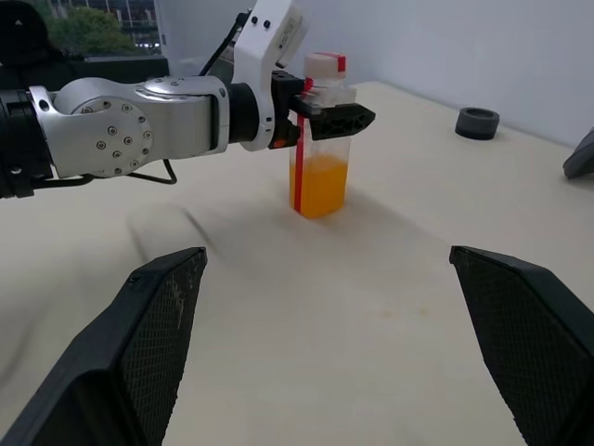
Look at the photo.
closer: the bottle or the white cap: The white cap.
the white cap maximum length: 36 millimetres.
